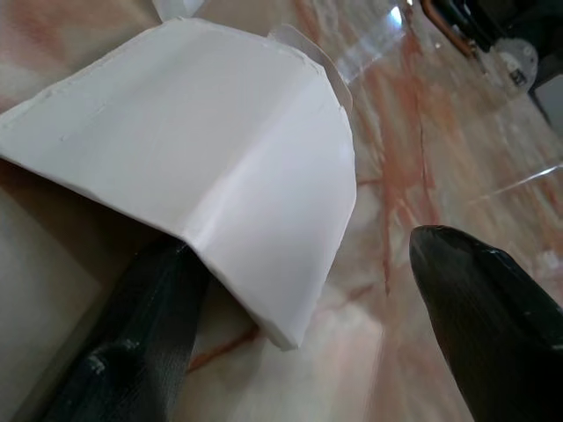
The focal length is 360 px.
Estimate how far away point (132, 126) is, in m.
0.090
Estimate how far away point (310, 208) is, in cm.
11.2
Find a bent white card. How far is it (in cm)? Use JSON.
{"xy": [221, 167], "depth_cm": 9.0}
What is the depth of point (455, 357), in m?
0.078
